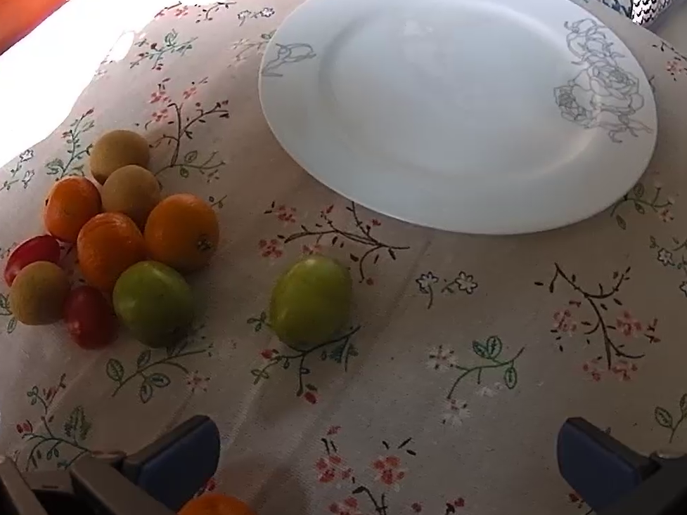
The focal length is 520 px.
Going from the plate located at (394, 163) to the lone green fruit located at (312, 300), what are the camera-frame left/right, up/down and forward/back distances? -> Left 29 mm / down 59 mm / back 45 mm
I need to know whether the lone green fruit located at (312, 300) is too wide for fingers that open to 63 mm. Is it? Answer yes or no. -> No
